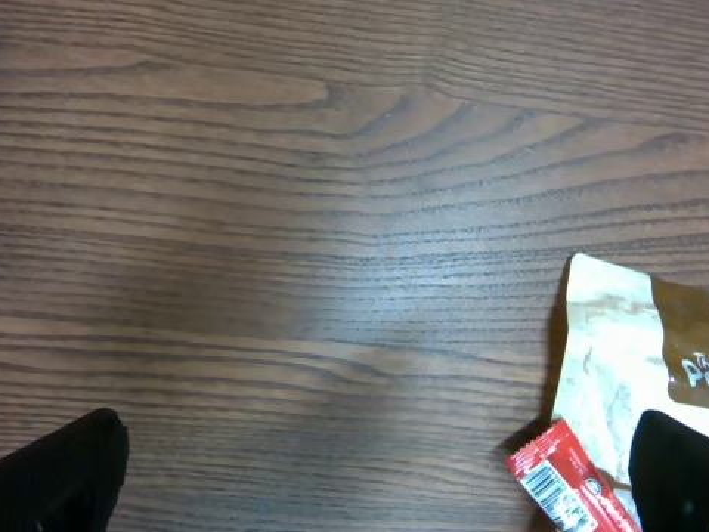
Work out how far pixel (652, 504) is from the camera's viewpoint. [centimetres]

8.0

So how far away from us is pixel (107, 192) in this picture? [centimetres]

22.0

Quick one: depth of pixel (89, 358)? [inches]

8.5

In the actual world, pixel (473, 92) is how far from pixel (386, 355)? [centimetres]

13.5

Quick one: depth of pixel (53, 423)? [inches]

8.4

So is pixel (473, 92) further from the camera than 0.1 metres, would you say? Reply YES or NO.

YES

